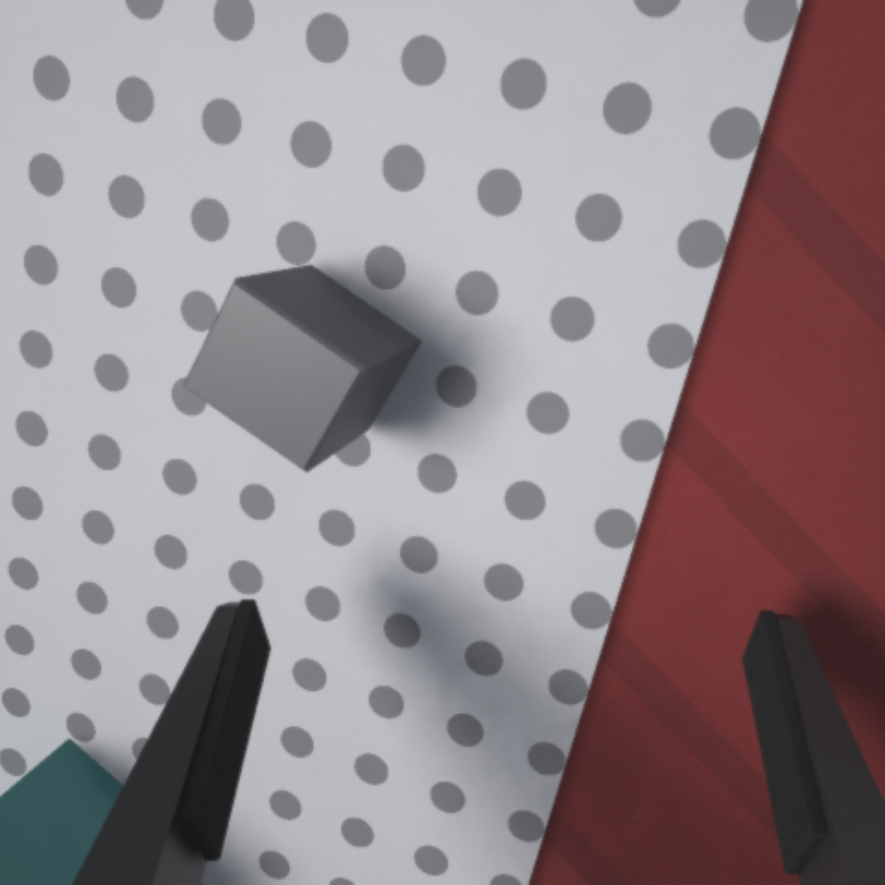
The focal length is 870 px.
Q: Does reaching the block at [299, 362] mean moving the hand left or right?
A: left
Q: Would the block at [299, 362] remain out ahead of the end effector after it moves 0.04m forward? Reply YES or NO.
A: NO
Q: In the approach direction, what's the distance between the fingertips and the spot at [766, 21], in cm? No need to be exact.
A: 5cm
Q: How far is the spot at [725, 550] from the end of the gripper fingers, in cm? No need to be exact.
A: 4cm
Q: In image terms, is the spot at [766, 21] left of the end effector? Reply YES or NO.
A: NO
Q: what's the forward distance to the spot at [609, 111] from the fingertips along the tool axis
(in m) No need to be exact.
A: 0.05m
